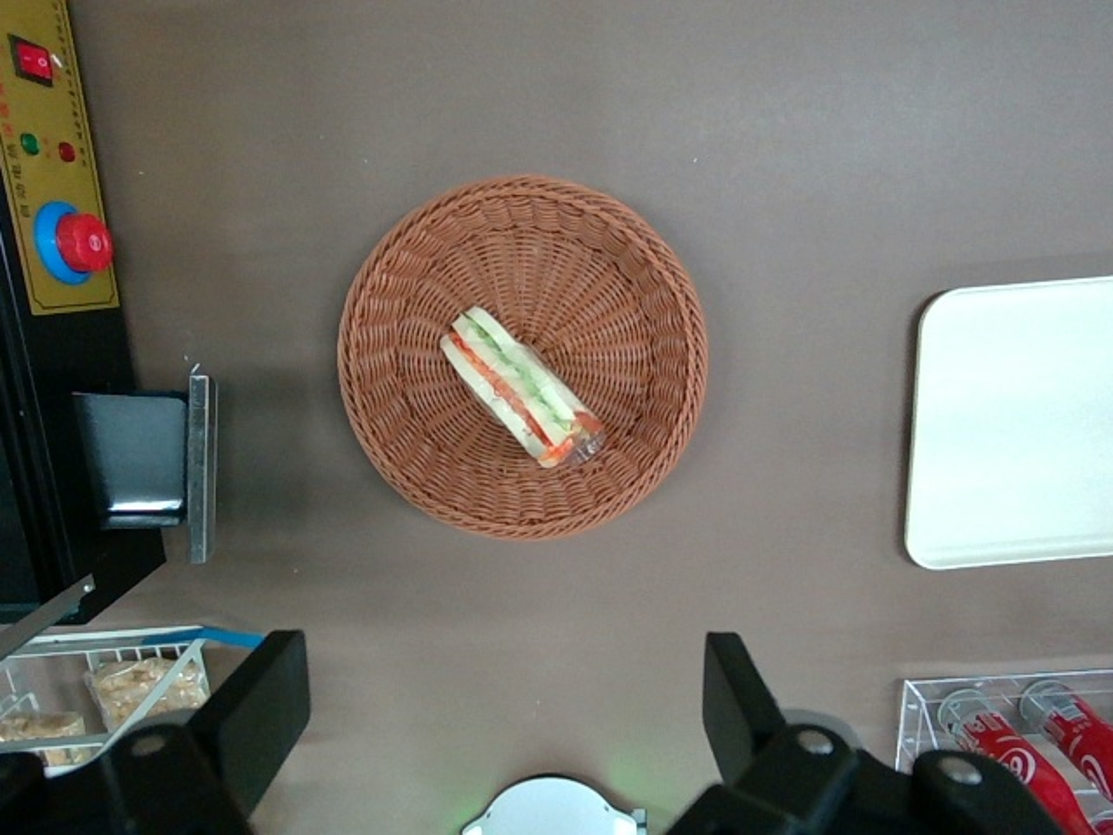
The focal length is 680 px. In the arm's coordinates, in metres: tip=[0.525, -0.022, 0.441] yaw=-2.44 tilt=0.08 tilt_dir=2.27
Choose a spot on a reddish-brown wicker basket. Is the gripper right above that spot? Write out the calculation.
Reddish-brown wicker basket: pixel (578, 277)
Going straight down, the gripper lands at: (541, 384)
Offset right in the image ≈ 0.030 m
Offset up in the image ≈ 0.074 m
Image right, in the arm's axes = (cos(yaw), sin(yaw)) = (cos(-2.44), sin(-2.44)) = (-0.764, -0.645)
Image up, in the arm's axes = (-sin(yaw), cos(yaw)) = (0.645, -0.764)
Move = offset right · image right + offset up · image up = 0.030 · (-0.764, -0.645) + 0.074 · (0.645, -0.764) = (0.025, -0.076) m
New position = tip + move = (0.525, -0.022) + (0.025, -0.076) = (0.550, -0.098) m
Distance to move = √(0.025² + (-0.076)²) = 0.080 m
Lined up (within 0.02 m)? 0.080 ≥ 0.02, so no
